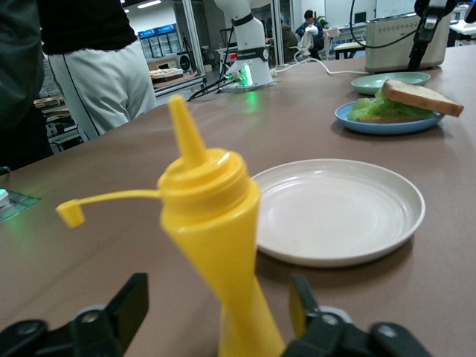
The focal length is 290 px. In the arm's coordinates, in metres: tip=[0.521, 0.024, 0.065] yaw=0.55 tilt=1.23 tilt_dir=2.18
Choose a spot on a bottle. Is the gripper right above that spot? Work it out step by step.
Bottle: pixel (212, 216)
Going straight down, the gripper lands at: (220, 284)
Offset right in the picture: about 0.007 m, after correcting for the viewing angle (in raw pixels, the point is left of the landing spot)
Offset up in the picture: about -0.013 m, after correcting for the viewing angle (in raw pixels, the point is above the landing spot)
Picture right, in the arm's axes = (cos(yaw), sin(yaw)) = (cos(0.55), sin(0.55)) = (0.853, 0.523)
Picture up, in the arm's axes = (-sin(yaw), cos(yaw)) = (-0.523, 0.853)
Move = offset right * picture right + offset up * picture up = 0.007 * (0.853, 0.523) + (-0.013) * (-0.523, 0.853) = (0.013, -0.007) m
Target = tip + move = (0.521, 0.024) + (0.013, -0.007) = (0.534, 0.017) m
Distance to move = sqrt(0.013^2 + (-0.007)^2) = 0.015 m
Lined up (within 0.02 m)? 0.015 < 0.02, so yes
